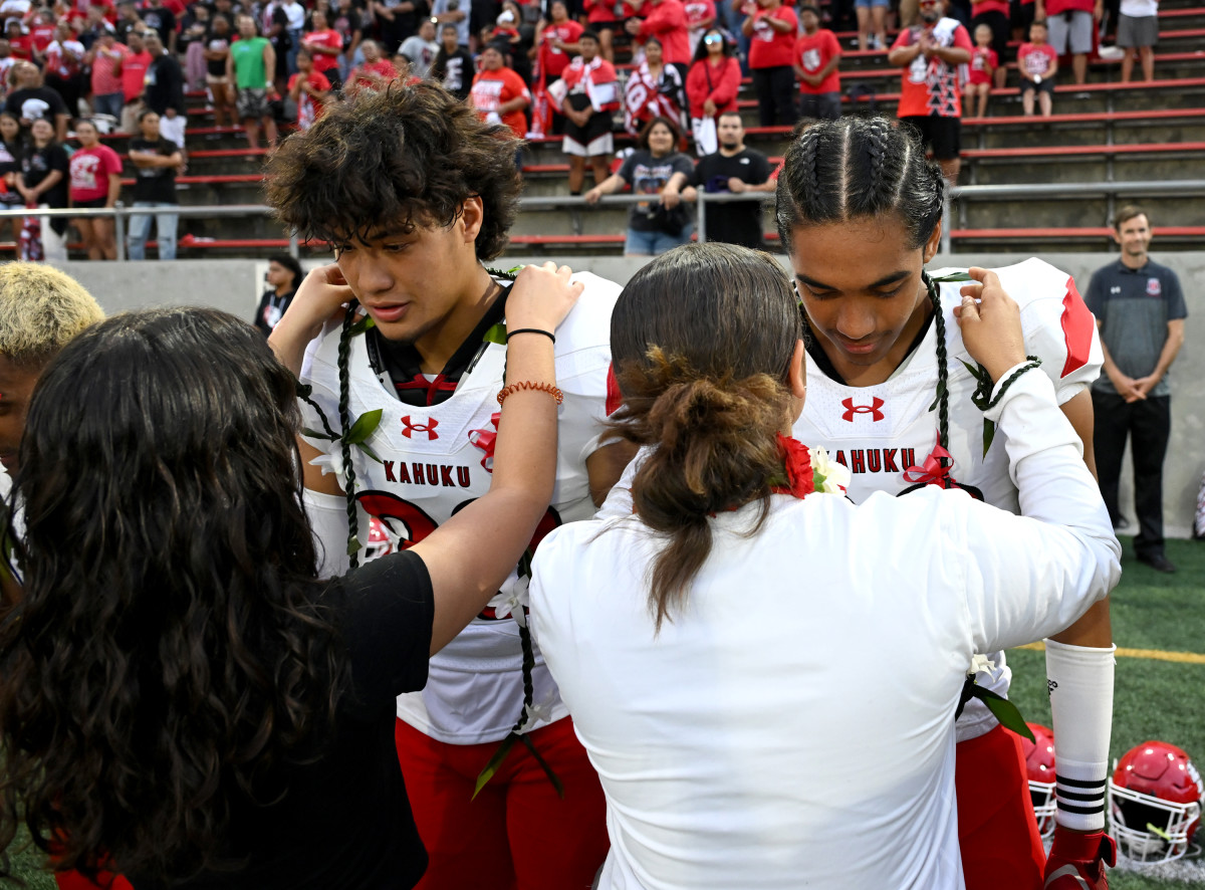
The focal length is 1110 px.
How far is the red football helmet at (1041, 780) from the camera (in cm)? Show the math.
Edge pixels: (1038, 723), (1043, 839)
Real span ≈ 34.2 cm
Apparent span = √((1043 − 1038)² + (839 − 723)²) = 116 px
Depth = focal length × real span ÷ apparent span = 1110 × 34.2 ÷ 116 = 327.3 cm
